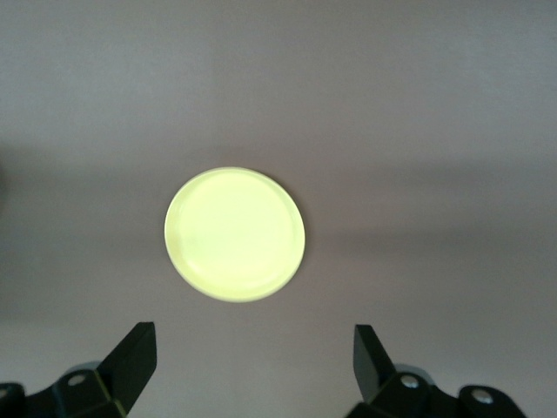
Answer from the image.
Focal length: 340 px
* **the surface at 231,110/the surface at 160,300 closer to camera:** surface at 231,110
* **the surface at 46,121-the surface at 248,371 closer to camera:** surface at 46,121
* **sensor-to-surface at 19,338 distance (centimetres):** 52
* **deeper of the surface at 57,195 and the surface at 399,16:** surface at 57,195
